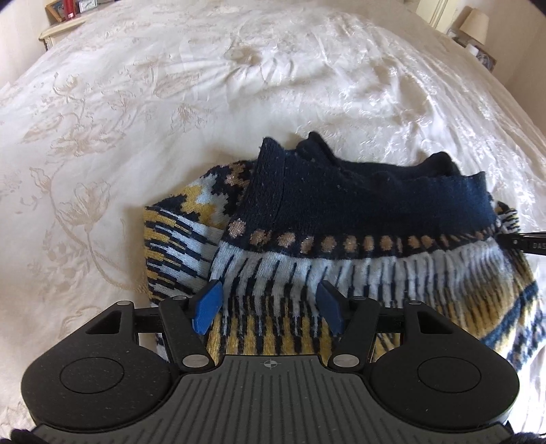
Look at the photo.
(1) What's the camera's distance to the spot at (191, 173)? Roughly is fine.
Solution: approximately 18 cm
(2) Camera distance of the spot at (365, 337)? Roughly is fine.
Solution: approximately 7 cm
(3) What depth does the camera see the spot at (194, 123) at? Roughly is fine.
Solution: approximately 21 cm
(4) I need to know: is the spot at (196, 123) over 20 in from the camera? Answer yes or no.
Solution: no
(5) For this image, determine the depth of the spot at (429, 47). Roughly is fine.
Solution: approximately 61 cm
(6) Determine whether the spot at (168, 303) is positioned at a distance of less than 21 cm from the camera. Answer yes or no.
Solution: yes
